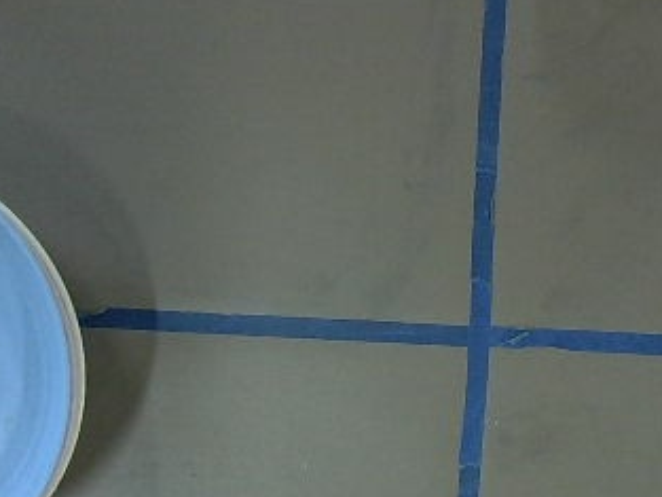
The distance between the lens and pixel (622,373) is forty-four centimetres.
Pixel (405,125) has a depth from the camera of forty-six centimetres.
From pixel (462,280) to pixel (622,373) it is nine centimetres.
The scene depth at pixel (561,479) is forty-five centimetres.
